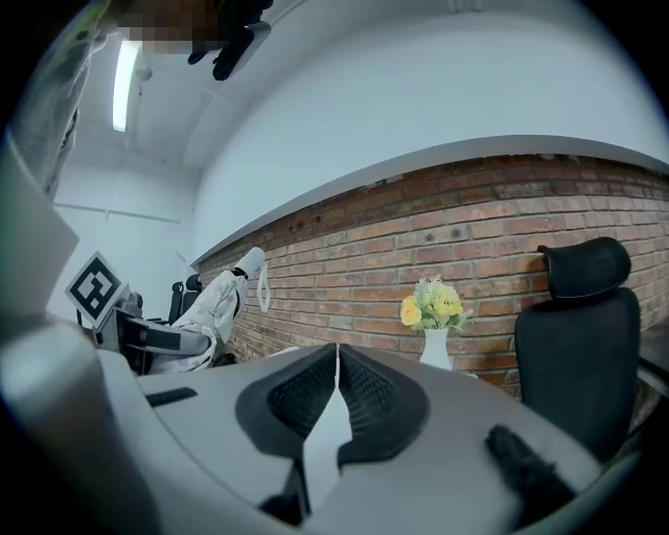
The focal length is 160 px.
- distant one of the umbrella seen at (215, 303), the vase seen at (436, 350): the vase
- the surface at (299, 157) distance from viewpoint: 63.1 centimetres
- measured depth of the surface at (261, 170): 81.6 centimetres
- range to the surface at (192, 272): 211.7 centimetres
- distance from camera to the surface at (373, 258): 57.5 centimetres
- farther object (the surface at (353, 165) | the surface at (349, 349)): the surface at (353, 165)
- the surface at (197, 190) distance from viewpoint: 220.3 centimetres
